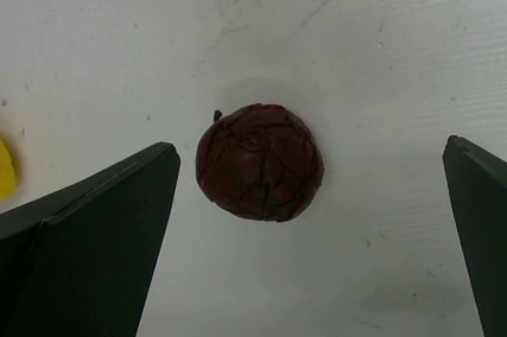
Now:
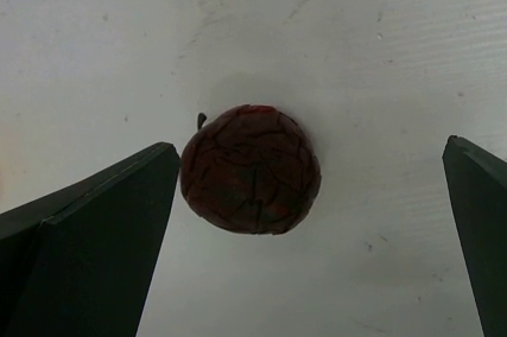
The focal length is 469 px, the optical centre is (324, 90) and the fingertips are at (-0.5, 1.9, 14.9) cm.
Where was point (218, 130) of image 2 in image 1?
[232, 121]
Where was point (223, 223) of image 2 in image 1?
[232, 206]
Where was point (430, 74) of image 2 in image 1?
[425, 79]
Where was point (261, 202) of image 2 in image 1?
[268, 185]
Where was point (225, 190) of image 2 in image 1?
[236, 173]
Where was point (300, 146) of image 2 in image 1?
[306, 139]
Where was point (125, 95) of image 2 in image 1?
[148, 96]
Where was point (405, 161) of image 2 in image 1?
[403, 161]
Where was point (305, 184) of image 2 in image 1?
[309, 173]
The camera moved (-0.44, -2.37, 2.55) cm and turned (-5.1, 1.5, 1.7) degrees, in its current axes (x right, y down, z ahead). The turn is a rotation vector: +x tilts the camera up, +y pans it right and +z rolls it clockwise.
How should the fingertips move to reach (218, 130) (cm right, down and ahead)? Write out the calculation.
Match in image 1: (232, 121)
Lens distortion: small
With the camera's turn undone = (232, 121) rotated by (5.1, -1.5, -1.7) degrees = (220, 82)
Disparity in y = 82 - 130 = -48 px
Pixels from centre = 82 - 90 = -8 px
Depth = (focal length * move down - pixels from centre * move ahead) / disparity = (469 * (-2.37) - (-8) * 2.55) / (-48) = (-1111.53 - (-20.4)) / (-48) = -1091.13 / (-48) = 22.7 cm
Right of the camera = (x - centre x) * depth / focal length = (218 - 324) * 22.7 / 469 = -5.1 cm
Down from the camera = (y - centre y) * depth / focal length = (130 - 90) * 22.7 / 469 = 1.9 cm
Offset = (right, down, depth) - fingertips = (-5.1, 1.9, 22.7) - (-0.5, 1.9, 14.9) = (-4.6, 0.0, 7.8) cm
Between the fingers? no
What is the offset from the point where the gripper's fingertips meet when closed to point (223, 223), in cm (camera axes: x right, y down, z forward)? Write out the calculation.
Match in image 1: (232, 206)
Lens distortion: small
With the camera's turn undone = (232, 206) rotated by (5.1, -1.5, -1.7) degrees = (224, 166)
Disparity in y = 166 - 223 = -57 px
Pixels from centre = 166 - 90 = 76 px
Depth = (focal length * move down - pixels from centre * move ahead) / disparity = (469 * (-2.37) - 76 * 2.55) / (-57) = (-1111.53 - 193.8) / (-57) = -1305.33 / (-57) = 22.9 cm
Right of the camera = (x - centre x) * depth / focal length = (223 - 324) * 22.9 / 469 = -4.9 cm
Down from the camera = (y - centre y) * depth / focal length = (223 - 90) * 22.9 / 469 = 6.5 cm
Offset = (right, down, depth) - fingertips = (-4.9, 6.5, 22.9) - (-0.5, 1.9, 14.9) = (-4.4, 4.6, 8.0) cm
Between the fingers? no
